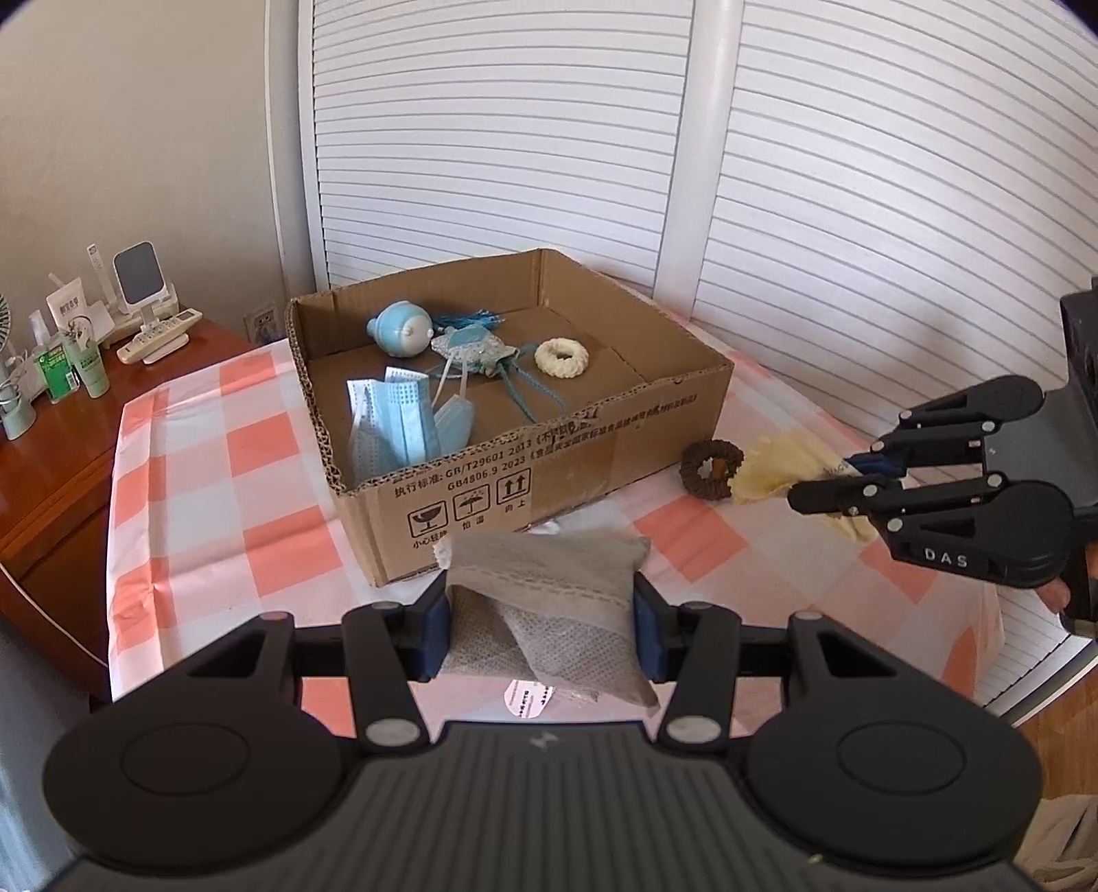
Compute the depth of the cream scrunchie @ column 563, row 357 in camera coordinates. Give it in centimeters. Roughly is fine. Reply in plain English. Seen from the camera, the cream scrunchie @ column 563, row 357 lies at a depth of 41 centimeters.
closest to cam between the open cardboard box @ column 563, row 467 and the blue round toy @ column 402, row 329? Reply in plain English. Looking at the open cardboard box @ column 563, row 467 and the blue round toy @ column 402, row 329, what sits nearer the lens is the open cardboard box.
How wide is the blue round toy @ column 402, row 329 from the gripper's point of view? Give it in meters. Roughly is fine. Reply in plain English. The estimated width of the blue round toy @ column 402, row 329 is 0.05 meters.
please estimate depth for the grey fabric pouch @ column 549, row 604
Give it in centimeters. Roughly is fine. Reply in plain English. The z-distance from the camera to the grey fabric pouch @ column 549, row 604 is 13 centimeters.
